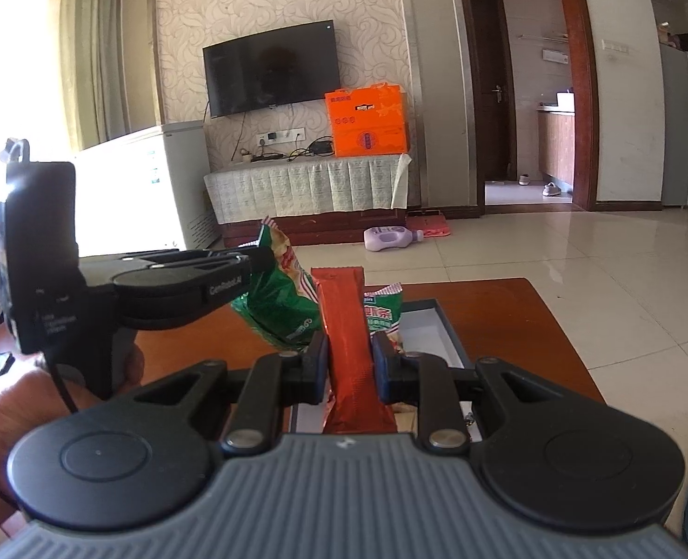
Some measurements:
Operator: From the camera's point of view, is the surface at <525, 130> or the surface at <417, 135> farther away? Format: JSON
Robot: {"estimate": "surface at <525, 130>"}
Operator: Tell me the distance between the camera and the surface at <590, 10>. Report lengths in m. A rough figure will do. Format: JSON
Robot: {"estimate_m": 1.4}
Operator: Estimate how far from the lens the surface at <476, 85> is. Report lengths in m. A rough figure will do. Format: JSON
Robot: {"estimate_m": 1.9}
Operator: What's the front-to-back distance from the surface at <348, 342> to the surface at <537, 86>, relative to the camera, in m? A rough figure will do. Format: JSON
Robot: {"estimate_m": 2.7}
